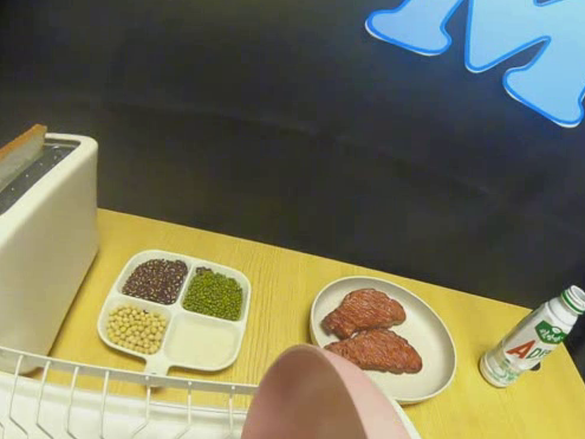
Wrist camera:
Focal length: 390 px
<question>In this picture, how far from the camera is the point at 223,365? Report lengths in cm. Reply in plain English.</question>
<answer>The camera is separated from the point at 223,365 by 35.9 centimetres.</answer>
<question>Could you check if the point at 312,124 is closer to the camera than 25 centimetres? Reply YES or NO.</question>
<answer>NO.</answer>
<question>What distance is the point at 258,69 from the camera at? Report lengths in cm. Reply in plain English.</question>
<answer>From where the picture was taken, the point at 258,69 is about 46.6 centimetres away.</answer>
